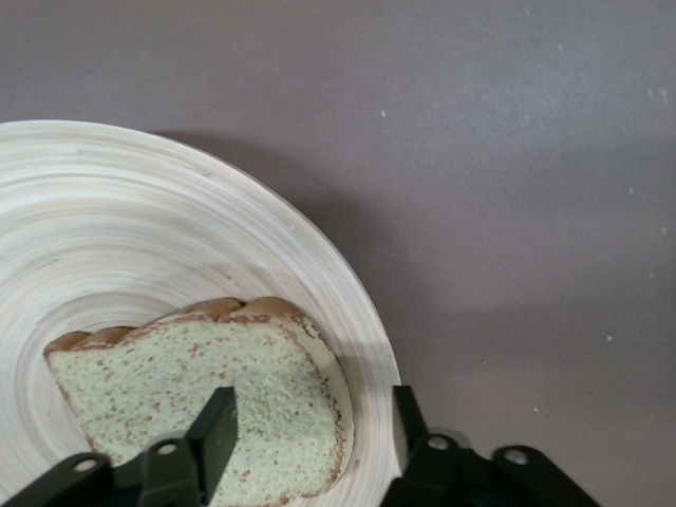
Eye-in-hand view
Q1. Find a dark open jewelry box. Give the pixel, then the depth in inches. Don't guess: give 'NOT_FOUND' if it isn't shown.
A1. NOT_FOUND

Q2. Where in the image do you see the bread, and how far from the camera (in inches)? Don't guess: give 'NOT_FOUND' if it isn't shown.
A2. (x=189, y=386), 8 in

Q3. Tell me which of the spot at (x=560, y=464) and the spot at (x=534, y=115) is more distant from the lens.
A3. spot at (x=560, y=464)

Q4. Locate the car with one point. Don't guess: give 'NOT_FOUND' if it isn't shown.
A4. NOT_FOUND

